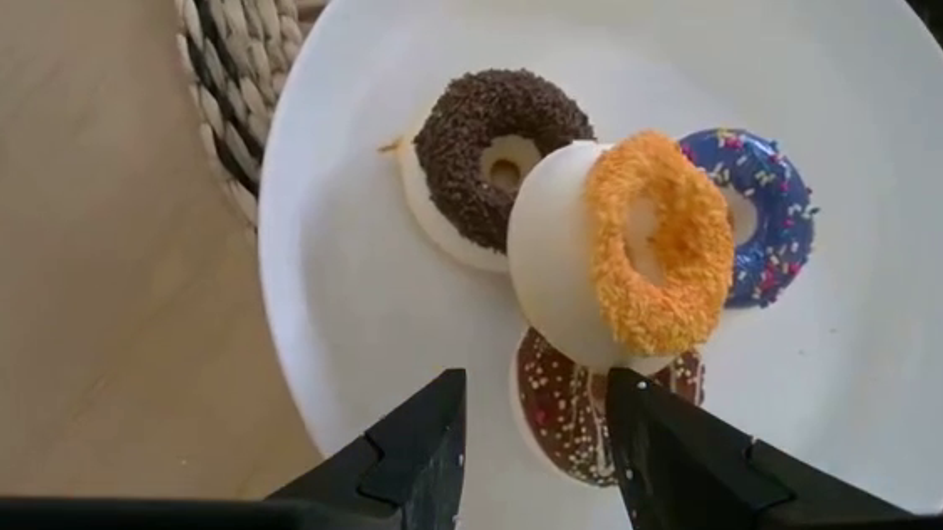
quick one: does the white plate at 855,369 have to move left or right to line up with the gripper?

left

If the robot picked up the chocolate-iced donut at 504,118, which horizontal direction would it need to carry it to reach the small orange-iced donut at 660,306?

right

The small orange-iced donut at 660,306 is where the white plate at 855,369 needs to go. Does it have to move closer to the camera or farther from the camera?

closer

If the chocolate donut at 560,391 were picked up and set down at the white plate at 855,369, which way would it have moved across the image: left or right?

right

